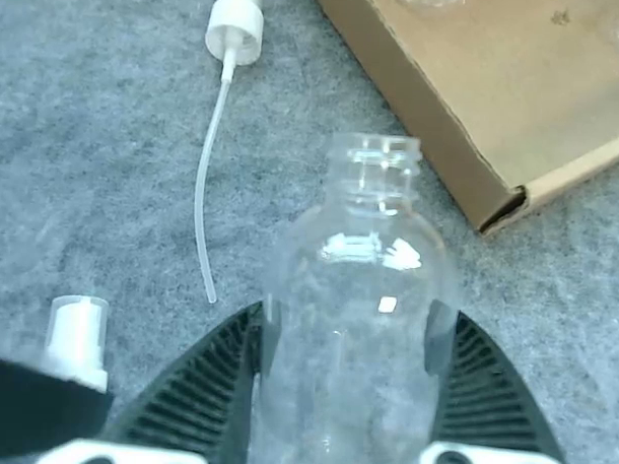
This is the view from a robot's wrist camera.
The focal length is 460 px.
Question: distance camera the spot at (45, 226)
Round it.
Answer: About 0.18m

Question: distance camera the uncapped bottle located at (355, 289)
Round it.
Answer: About 0.13m

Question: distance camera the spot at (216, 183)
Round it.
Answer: About 0.18m

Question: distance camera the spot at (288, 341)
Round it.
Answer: About 0.13m

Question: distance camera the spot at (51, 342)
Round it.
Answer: About 0.16m

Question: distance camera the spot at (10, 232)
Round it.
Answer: About 0.18m

